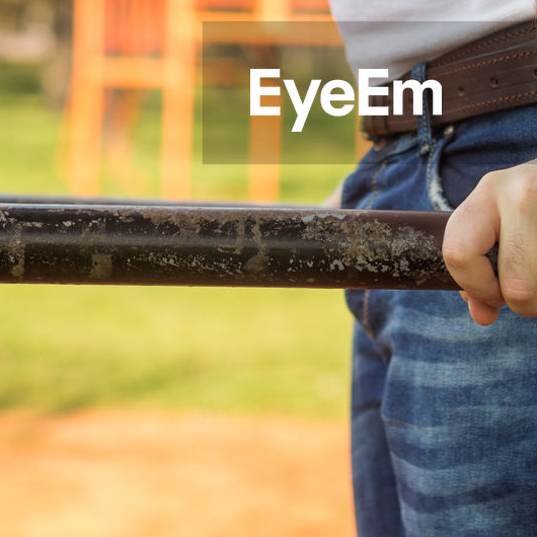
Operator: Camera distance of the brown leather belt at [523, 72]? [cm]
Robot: Around 129 cm
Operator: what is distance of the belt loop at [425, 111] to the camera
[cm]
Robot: Around 134 cm
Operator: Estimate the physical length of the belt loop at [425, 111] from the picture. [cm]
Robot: Around 6 cm
